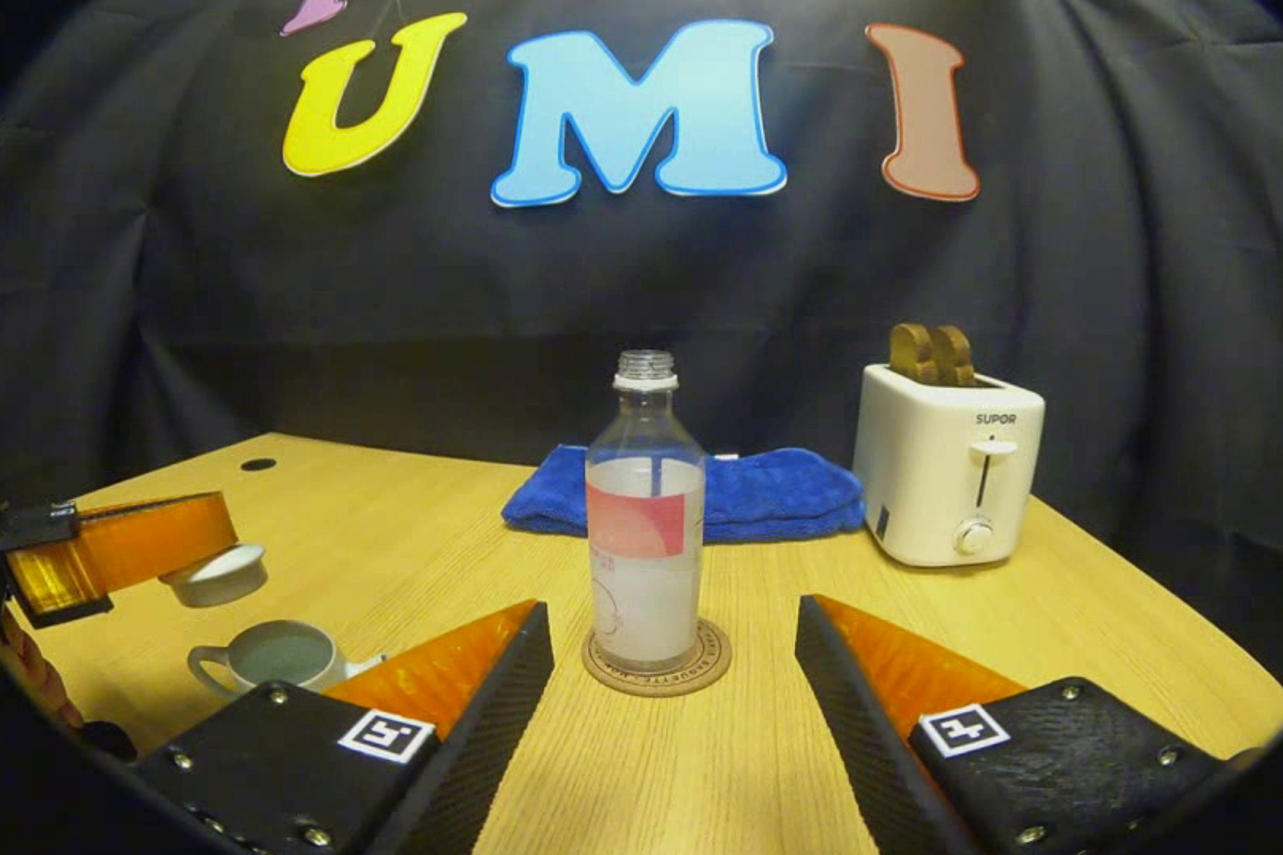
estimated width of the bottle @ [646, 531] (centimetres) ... 5
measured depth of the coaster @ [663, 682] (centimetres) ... 23
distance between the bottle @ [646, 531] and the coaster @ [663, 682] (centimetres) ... 11
